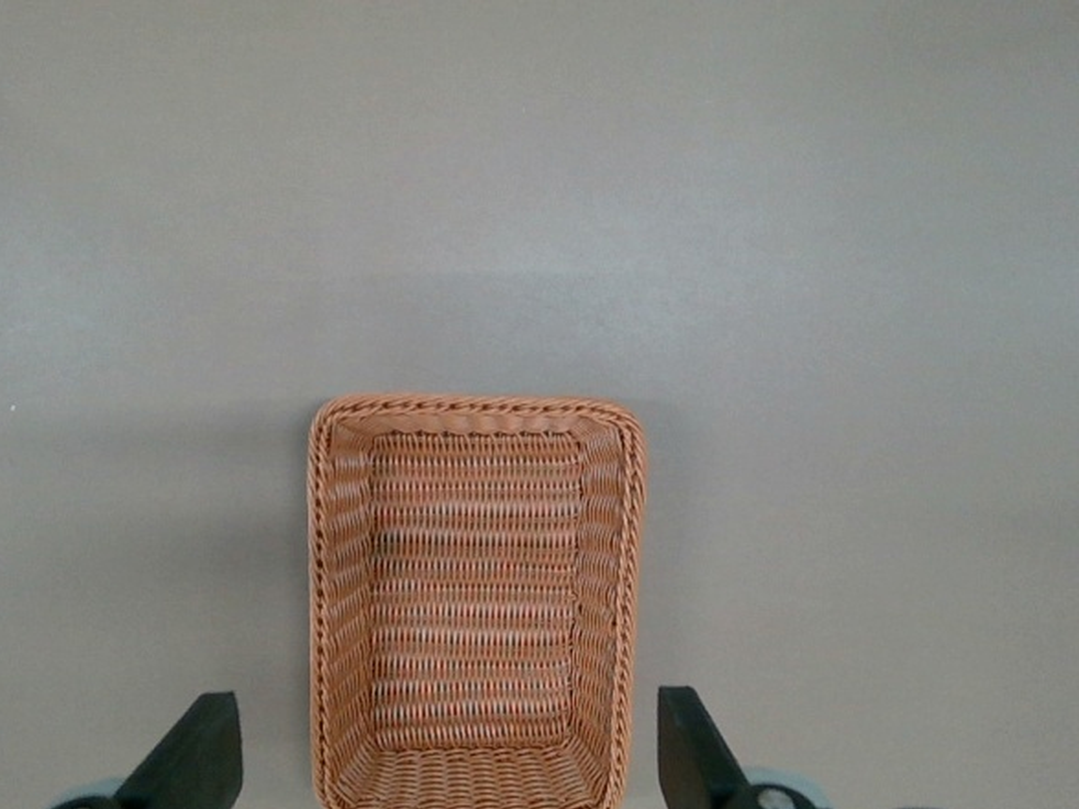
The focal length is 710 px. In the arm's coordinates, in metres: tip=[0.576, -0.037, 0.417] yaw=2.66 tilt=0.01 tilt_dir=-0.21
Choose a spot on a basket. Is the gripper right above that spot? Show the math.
Basket: at (478, 615)
Where the gripper would land: (483, 457)
Error right in the image: about -0.007 m
Error up in the image: about -0.132 m
Image right, in the arm's axes = (cos(yaw), sin(yaw)) = (cos(2.66), sin(2.66)) = (-0.886, 0.463)
Image up, in the arm's axes = (-sin(yaw), cos(yaw)) = (-0.463, -0.886)
Move = error right * image right + error up * image up = -0.007 * (-0.886, 0.463) + (-0.132) * (-0.463, -0.886) = (0.067, 0.114) m
Goal = tip + move = (0.576, -0.037) + (0.067, 0.114) = (0.643, 0.077) m
Length of the move = sqrt(0.067^2 + 0.114^2) = 0.132 m
Lined up (within 0.02 m)? 0.132 >= 0.02, so no
